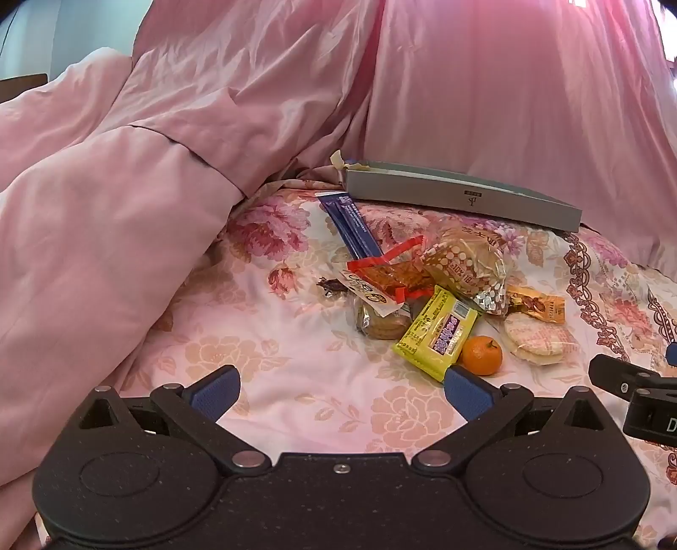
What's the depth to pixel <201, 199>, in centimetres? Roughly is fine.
30 centimetres
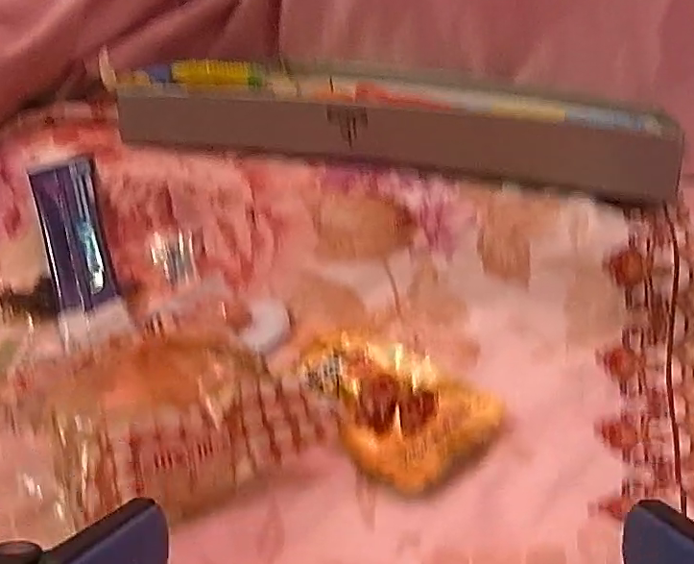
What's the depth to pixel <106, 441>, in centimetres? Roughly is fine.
22 centimetres
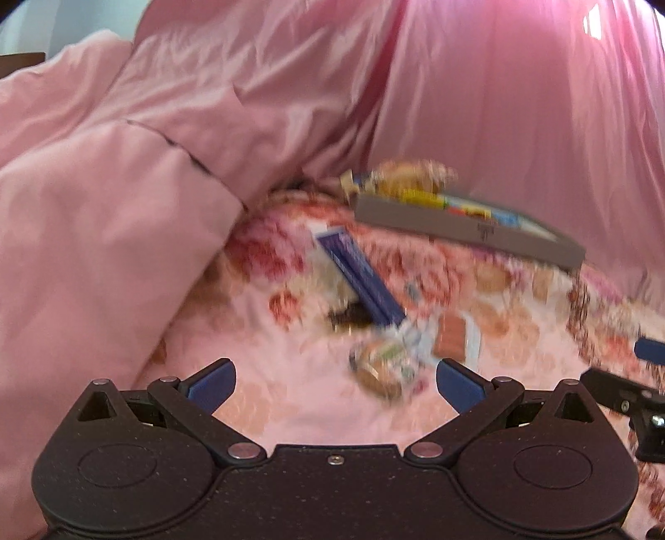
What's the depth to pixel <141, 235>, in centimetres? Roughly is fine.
19 centimetres
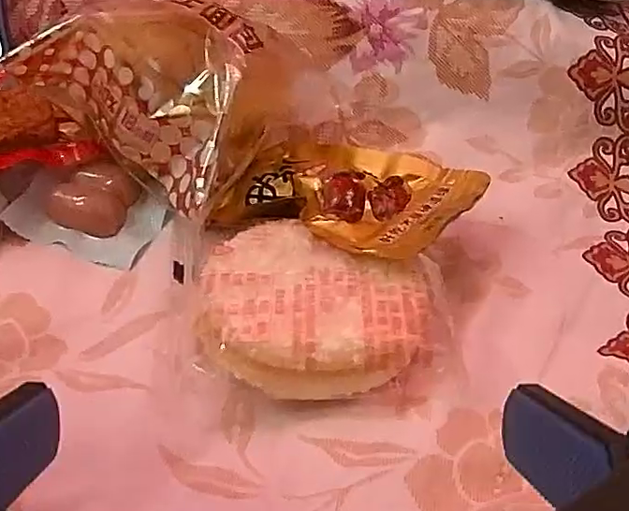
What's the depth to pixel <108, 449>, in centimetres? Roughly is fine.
18 centimetres
